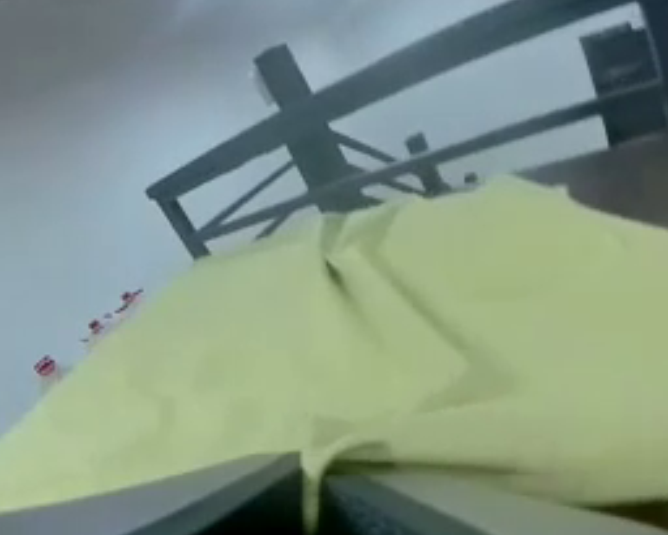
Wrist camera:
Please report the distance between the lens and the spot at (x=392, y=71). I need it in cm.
75 cm
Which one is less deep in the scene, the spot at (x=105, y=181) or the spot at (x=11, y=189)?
the spot at (x=11, y=189)
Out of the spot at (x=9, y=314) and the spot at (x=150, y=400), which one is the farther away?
the spot at (x=9, y=314)
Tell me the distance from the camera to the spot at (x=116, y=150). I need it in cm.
233 cm
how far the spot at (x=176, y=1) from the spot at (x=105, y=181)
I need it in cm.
173 cm
